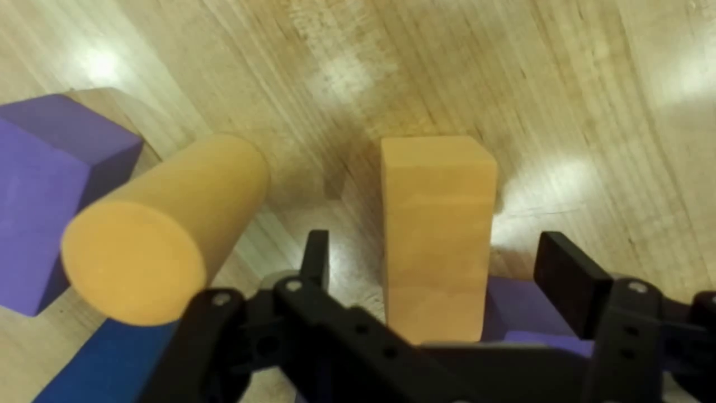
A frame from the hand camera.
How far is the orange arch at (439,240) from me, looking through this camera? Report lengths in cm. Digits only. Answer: 14.6
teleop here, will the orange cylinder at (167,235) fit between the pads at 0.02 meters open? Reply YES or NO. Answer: NO
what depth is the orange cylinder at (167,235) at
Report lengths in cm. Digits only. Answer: 10.5
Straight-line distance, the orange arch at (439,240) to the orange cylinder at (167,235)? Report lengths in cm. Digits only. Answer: 8.8
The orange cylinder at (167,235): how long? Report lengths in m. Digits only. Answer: 0.081
